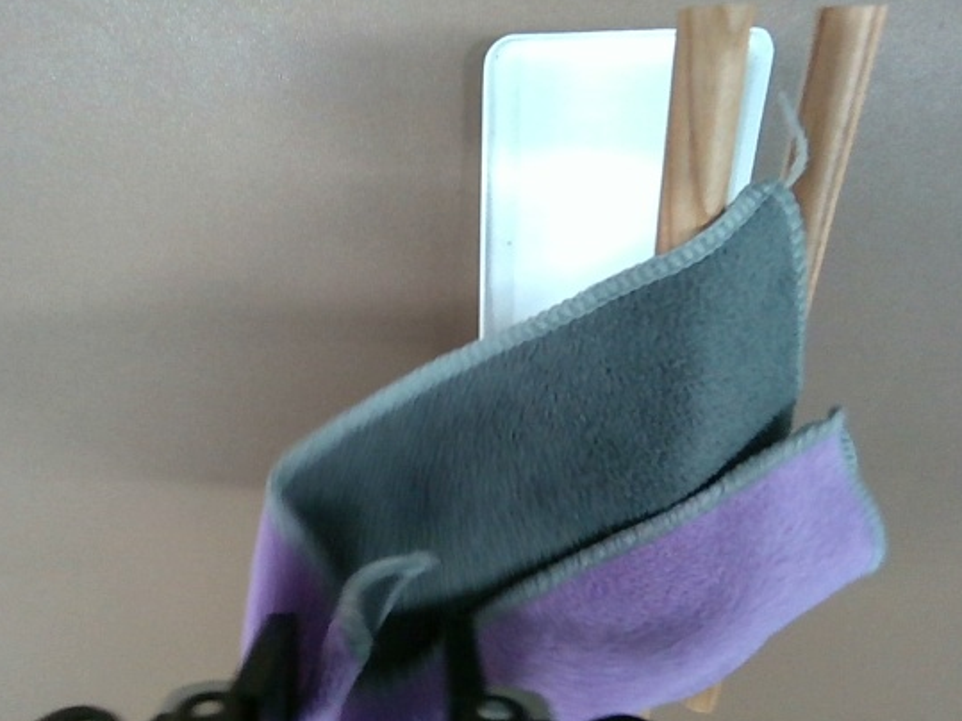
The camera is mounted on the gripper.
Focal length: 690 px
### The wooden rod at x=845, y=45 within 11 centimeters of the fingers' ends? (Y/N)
N

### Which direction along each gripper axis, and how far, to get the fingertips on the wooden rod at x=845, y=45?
right: 11.5 centimeters, up: 15.2 centimeters, forward: 1.5 centimeters

